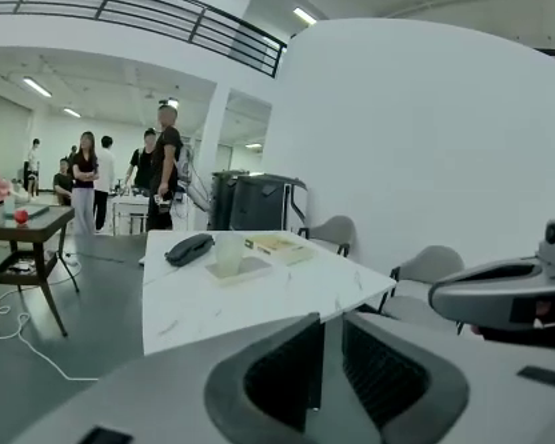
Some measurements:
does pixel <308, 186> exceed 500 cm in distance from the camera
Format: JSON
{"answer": false}
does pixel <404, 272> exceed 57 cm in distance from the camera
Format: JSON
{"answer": true}
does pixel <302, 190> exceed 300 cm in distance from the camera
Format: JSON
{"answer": false}
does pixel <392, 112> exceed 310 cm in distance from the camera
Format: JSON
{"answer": false}
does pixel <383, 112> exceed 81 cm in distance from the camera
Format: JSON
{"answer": true}
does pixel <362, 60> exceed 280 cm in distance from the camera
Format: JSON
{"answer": false}
